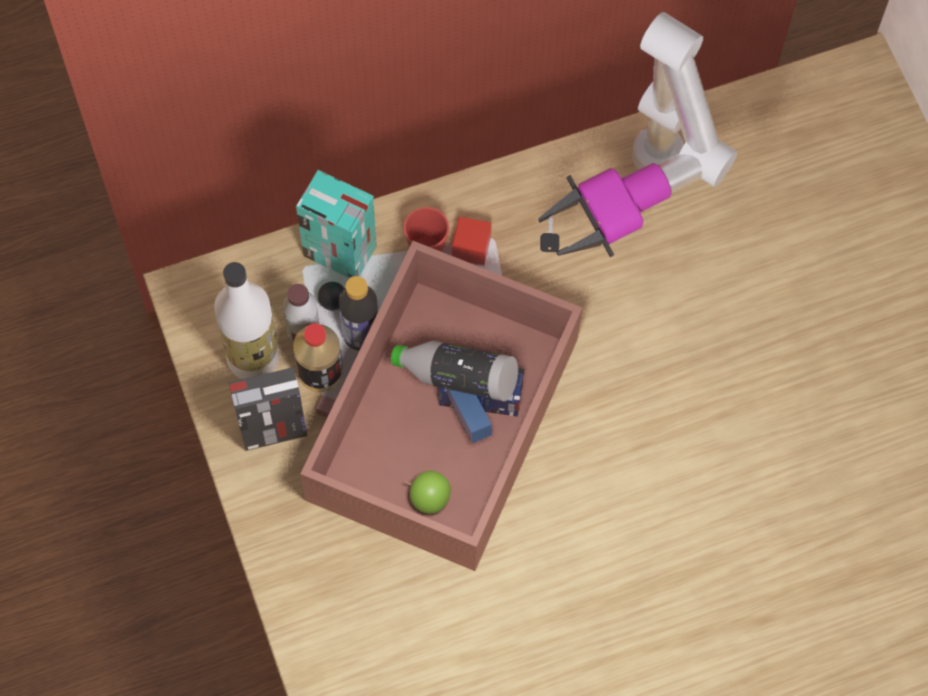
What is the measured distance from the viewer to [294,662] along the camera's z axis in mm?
2945

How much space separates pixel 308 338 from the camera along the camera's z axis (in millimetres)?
2969

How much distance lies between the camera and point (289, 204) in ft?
12.19

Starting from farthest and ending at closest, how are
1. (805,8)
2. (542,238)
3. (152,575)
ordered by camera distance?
(805,8) > (152,575) > (542,238)

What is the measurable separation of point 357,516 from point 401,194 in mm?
517

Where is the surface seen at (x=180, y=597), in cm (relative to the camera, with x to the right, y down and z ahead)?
(-48.9, 43.1, 371.0)

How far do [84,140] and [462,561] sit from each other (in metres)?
1.45

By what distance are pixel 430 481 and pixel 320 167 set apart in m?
0.84

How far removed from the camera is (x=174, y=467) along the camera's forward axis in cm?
379.8

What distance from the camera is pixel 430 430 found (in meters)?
3.07

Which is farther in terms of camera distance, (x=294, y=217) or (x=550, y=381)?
(x=294, y=217)

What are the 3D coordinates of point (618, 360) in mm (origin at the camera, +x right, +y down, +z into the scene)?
(224, 18, 3116)

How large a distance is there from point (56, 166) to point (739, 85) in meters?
1.39

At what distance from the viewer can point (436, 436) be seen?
306.6 cm

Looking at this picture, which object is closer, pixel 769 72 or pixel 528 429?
pixel 528 429

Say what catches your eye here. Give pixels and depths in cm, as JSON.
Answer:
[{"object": "box", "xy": [337, 225], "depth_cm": 300.2}]

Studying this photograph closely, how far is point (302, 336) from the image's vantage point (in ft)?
9.84

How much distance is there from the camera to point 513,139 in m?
3.80
